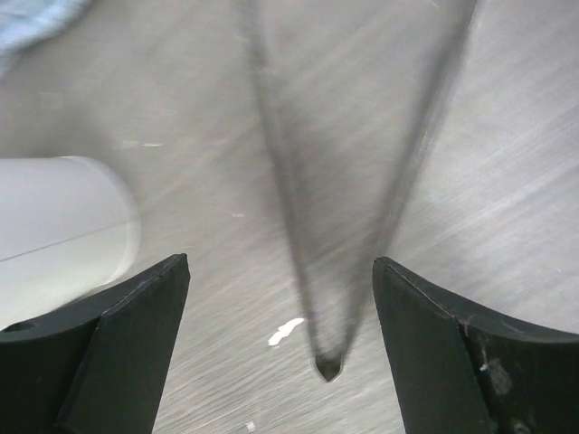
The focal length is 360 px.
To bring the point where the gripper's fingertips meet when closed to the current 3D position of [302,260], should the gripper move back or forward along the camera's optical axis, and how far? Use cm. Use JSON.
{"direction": "forward", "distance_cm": 10.0}

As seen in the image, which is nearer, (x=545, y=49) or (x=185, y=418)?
(x=545, y=49)

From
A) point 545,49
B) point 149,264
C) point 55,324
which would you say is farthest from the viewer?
point 149,264

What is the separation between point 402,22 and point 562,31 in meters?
0.086

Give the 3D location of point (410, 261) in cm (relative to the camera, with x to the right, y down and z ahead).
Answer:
(8.3, 2.7, 23.5)

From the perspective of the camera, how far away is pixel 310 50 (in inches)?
8.80

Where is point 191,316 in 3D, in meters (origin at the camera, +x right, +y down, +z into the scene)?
(-0.072, 0.074, 0.276)

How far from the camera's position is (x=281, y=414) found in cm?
27.5

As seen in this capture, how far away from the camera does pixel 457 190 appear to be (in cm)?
22.1

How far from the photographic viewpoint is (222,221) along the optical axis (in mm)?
256

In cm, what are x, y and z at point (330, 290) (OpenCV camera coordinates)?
(3.2, 4.9, 24.9)

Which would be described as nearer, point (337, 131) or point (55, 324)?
point (55, 324)

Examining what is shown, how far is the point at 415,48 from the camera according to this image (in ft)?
0.694

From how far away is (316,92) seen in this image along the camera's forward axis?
22.7 centimetres

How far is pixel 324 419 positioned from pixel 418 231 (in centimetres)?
16.0

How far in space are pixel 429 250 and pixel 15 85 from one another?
0.327m

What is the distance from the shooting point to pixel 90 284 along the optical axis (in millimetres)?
248

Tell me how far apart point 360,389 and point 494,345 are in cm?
22.0

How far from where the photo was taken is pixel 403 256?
0.771 ft

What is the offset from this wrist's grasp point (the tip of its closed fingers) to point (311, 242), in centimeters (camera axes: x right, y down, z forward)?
(2.1, -0.3, 9.6)

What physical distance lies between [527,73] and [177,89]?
0.218 meters

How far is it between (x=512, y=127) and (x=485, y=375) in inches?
7.56

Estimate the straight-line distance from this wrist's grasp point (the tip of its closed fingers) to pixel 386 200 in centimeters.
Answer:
11.1

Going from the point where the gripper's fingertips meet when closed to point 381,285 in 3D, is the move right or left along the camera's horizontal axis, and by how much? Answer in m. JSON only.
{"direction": "right", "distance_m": 0.039}

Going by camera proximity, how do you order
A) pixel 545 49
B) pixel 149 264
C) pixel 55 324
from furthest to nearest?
1. pixel 149 264
2. pixel 545 49
3. pixel 55 324

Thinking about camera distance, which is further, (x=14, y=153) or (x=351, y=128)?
(x=14, y=153)

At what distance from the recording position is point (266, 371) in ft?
0.889
